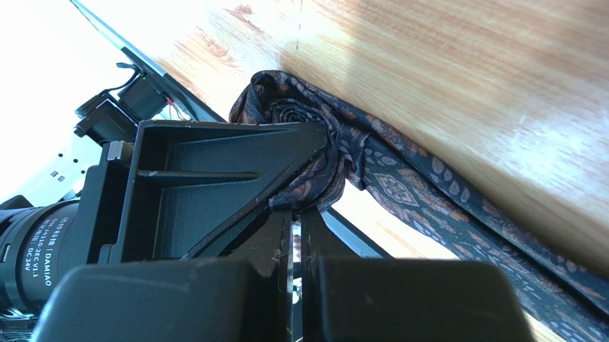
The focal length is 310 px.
> What's the straight-line gap from fingertip to the small roll at <285, 107> (cm)?
That's about 4.7 cm.
